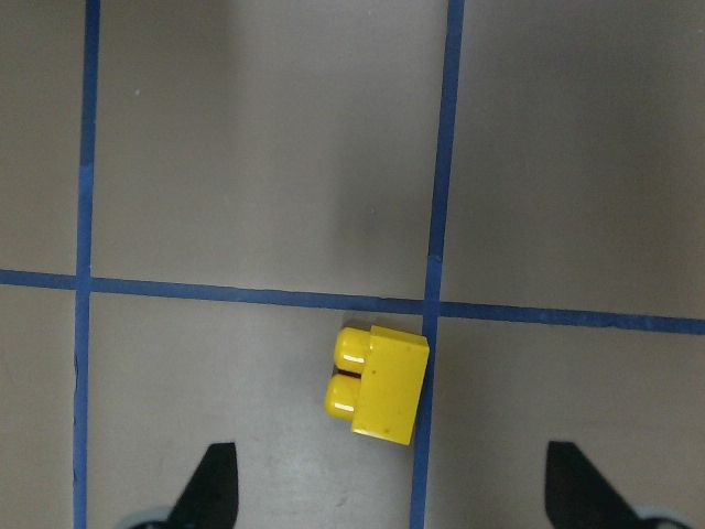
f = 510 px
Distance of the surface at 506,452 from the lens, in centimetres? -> I'd estimate 34.3 centimetres.
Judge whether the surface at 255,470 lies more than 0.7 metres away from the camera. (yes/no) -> No.
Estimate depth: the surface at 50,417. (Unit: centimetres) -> That's 35.7 centimetres.
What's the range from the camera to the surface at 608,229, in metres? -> Roughly 0.327 metres.
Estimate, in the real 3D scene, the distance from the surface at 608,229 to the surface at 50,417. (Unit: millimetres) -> They're about 399 millimetres apart.
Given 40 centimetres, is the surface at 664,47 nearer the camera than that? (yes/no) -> Yes.
